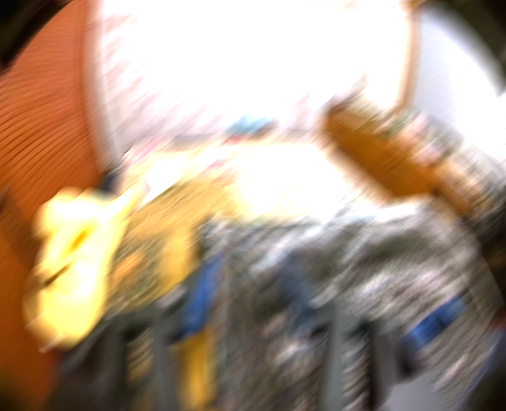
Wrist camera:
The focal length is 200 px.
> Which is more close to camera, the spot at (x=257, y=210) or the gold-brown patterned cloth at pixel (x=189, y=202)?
the gold-brown patterned cloth at pixel (x=189, y=202)
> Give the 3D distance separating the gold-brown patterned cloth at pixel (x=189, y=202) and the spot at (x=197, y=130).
1.77 m
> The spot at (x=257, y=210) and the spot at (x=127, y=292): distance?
0.62 m
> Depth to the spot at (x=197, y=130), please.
1.77 m
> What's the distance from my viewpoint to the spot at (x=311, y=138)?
2.11 m
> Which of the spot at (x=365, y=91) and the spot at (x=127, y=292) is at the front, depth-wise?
the spot at (x=127, y=292)
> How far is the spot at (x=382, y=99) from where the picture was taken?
1.38 m
